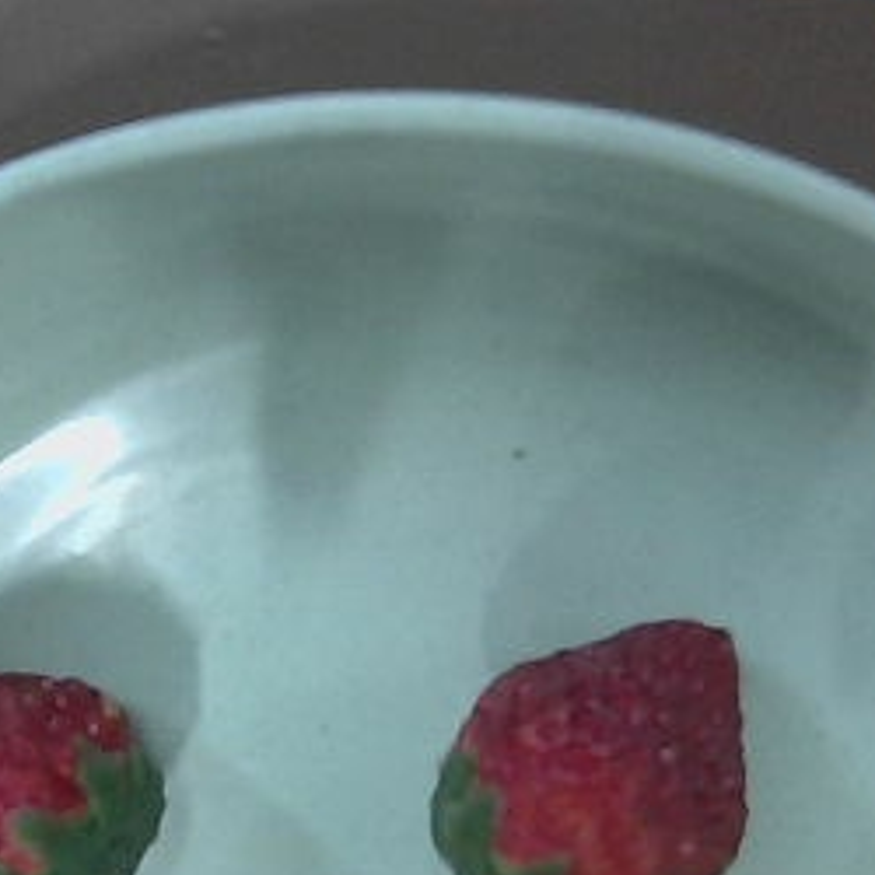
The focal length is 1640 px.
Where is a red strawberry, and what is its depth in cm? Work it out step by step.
Location: (586, 813)
Edges: (437, 847), (739, 746)
Apparent size = √((739 - 437)² + (847 - 746)²) = 318 px
Actual size ≈ 3.6 cm
Distance from the camera = focal length · actual size / apparent size = 1640 · 3.6 / 318 = 18.6 cm
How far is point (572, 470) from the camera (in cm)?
17.3
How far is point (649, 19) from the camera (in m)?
0.154
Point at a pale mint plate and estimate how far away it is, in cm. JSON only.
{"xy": [292, 414], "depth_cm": 16.9}
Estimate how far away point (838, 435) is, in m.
0.164
